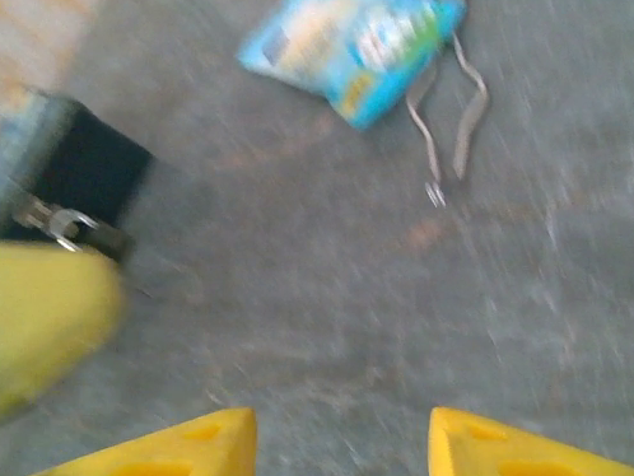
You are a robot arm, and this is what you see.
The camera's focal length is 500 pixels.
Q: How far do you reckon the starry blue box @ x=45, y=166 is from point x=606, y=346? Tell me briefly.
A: As the crow flies, the starry blue box @ x=45, y=166 to point x=606, y=346 is 0.364 m.
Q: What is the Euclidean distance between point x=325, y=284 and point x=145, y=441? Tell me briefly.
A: The Euclidean distance from point x=325, y=284 to point x=145, y=441 measures 0.196 m.
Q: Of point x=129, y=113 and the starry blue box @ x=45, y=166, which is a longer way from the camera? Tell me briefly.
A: As for point x=129, y=113 and the starry blue box @ x=45, y=166, the farther away is point x=129, y=113.
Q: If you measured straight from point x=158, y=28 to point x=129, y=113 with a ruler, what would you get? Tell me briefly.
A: The segment joining point x=158, y=28 and point x=129, y=113 has a length of 0.105 m.
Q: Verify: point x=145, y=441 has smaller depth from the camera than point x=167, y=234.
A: Yes.
